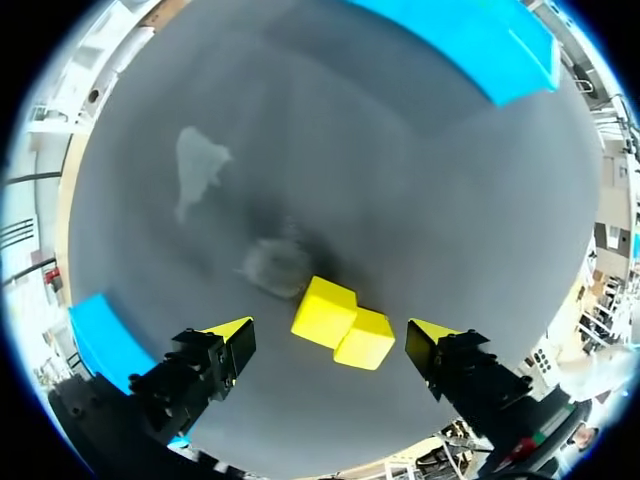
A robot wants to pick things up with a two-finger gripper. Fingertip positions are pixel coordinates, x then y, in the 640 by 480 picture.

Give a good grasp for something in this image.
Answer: [[312, 344], [379, 288]]

